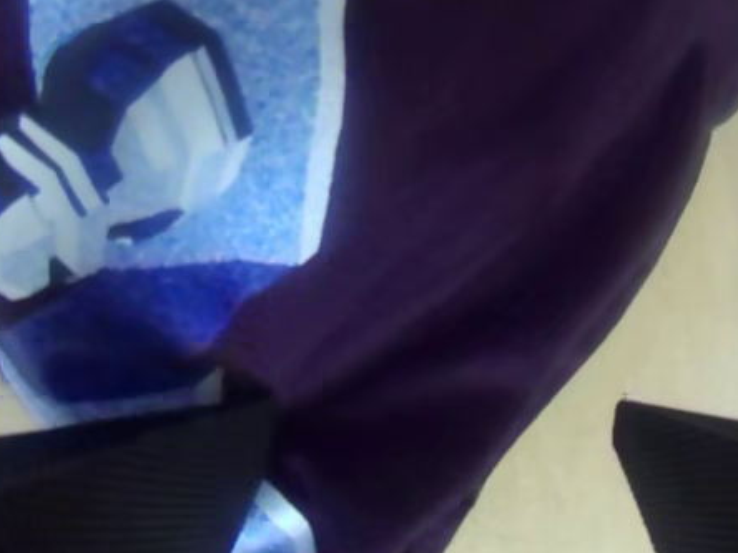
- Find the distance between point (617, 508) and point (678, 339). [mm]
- 92 mm
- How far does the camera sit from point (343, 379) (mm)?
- 121 mm
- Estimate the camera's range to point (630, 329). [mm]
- 223 mm
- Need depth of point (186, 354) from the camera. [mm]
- 94 mm
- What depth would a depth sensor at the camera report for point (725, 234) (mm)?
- 299 mm
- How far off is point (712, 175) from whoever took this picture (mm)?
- 290 mm
